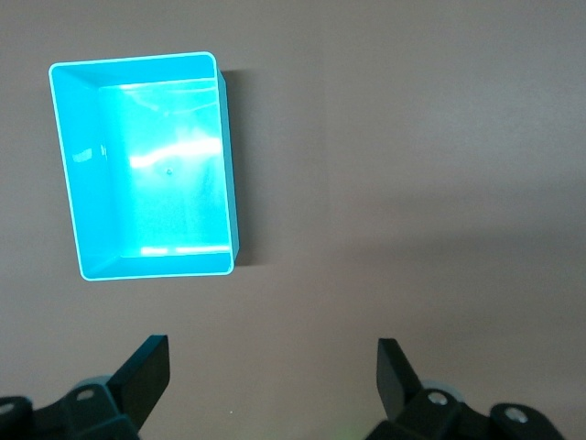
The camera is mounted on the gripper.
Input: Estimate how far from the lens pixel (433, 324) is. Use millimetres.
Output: 651 millimetres, roughly.
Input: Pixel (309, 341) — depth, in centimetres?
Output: It's about 66.2 centimetres away.
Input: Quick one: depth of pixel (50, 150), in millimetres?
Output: Close to 615 millimetres.
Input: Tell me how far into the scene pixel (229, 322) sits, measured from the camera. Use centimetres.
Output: 65.9 centimetres or so.
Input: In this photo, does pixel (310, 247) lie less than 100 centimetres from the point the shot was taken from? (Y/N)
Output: Y
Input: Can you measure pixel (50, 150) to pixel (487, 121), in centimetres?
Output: Roughly 75.2 centimetres.
